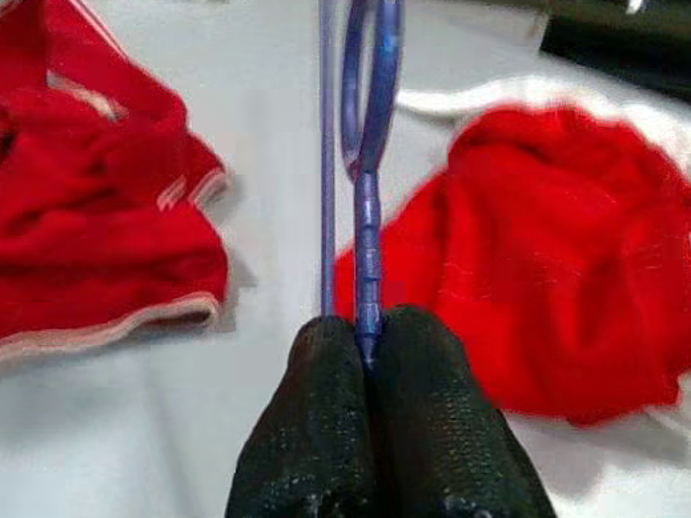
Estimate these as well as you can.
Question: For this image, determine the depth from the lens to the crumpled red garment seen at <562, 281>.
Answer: 24.9 centimetres

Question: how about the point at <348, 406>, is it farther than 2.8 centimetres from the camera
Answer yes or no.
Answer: Yes

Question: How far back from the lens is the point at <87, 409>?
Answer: 22.9 centimetres

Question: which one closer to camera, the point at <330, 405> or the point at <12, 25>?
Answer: The point at <330, 405>

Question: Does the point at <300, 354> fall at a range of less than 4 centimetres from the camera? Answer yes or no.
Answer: No

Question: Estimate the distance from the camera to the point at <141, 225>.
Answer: 27.6 centimetres

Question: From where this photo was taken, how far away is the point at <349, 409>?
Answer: 6.7 centimetres

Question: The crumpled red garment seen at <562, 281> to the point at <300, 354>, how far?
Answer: 19.8 centimetres

